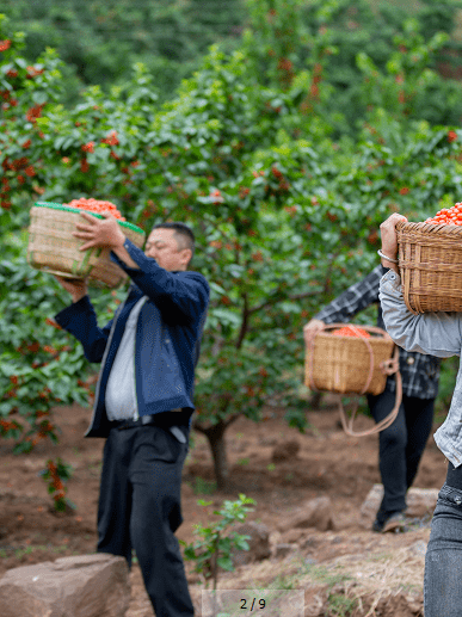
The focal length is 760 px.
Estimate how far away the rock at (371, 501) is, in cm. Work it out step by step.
Endpoints: (380, 483), (365, 517)
Real size ≈ 27.9 cm
Size in the image = √((380 − 365)² + (517 − 483)²) = 37 px
Distance = focal length × real size / size in the image = 760 × 27.9 / 37 = 573.1 cm
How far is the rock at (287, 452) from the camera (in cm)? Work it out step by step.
Endpoints: (272, 451), (299, 451)
Real size ≈ 29.3 cm
Size in the image = 299 − 272 = 27 px
Distance = focal length × real size / size in the image = 760 × 29.3 / 27 = 824.7 cm
